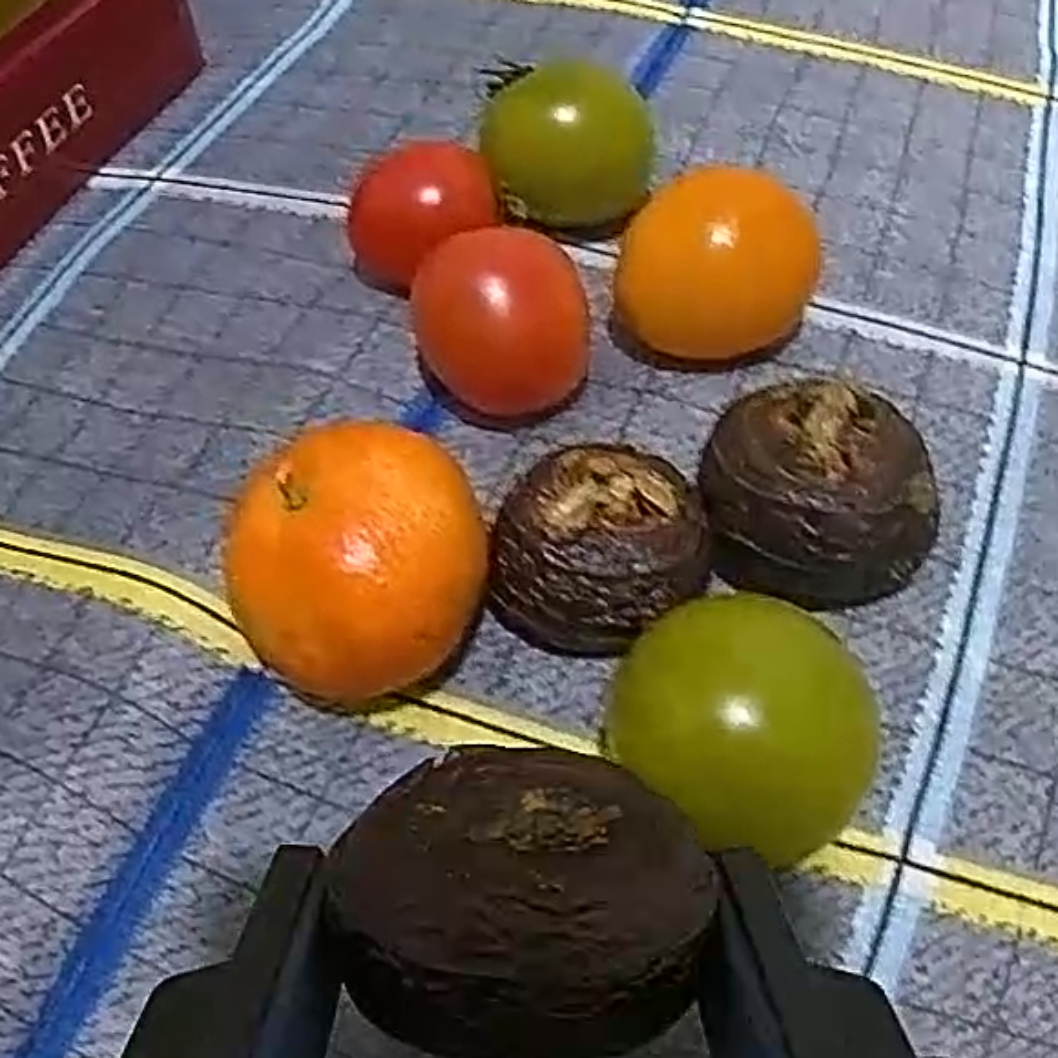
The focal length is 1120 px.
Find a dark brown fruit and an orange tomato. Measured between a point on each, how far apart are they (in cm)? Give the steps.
Dark brown fruit: at (520, 905), depth ≈ 10.2 cm
Orange tomato: at (717, 263), depth ≈ 18.8 cm
Gap across the image ≈ 9.3 cm
Depth gap = 18.8 − 10.2 = 8.6 cm
Distance = √(gap across the image² + depth gap²) = √(9.3² + 8.6²) = 12.7 cm
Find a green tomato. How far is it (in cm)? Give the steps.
Location: (741, 723)
Edge pixels: (647, 630), (854, 814)
Size in the image = √((854 − 647)² + (814 − 630)²) = 277 px
Actual size ≈ 3.6 cm
Depth = focal length × actual size / size in the image = 1120 × 3.6 / 277 = 14.6 cm
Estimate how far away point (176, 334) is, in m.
0.225
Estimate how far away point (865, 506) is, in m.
0.160
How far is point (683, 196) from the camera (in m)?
0.191
